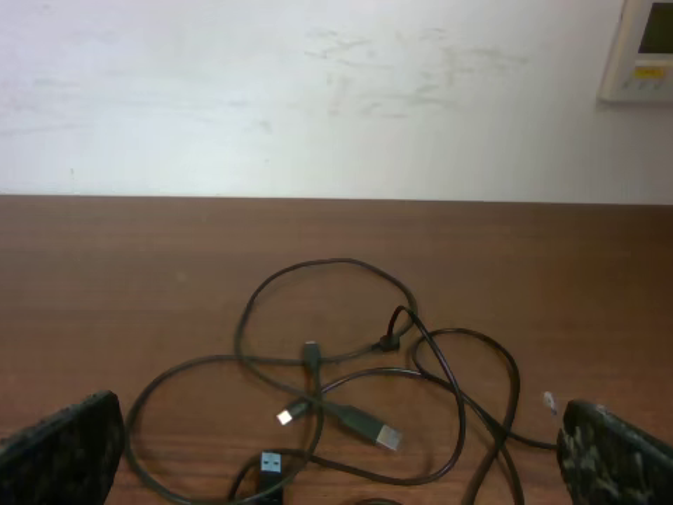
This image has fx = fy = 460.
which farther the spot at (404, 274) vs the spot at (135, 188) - the spot at (135, 188)
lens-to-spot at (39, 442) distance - 7 cm
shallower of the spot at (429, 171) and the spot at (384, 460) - the spot at (384, 460)
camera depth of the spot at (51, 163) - 61 cm
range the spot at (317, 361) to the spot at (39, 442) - 28 cm
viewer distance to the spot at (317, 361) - 35 cm
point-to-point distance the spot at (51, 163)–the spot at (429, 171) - 51 cm
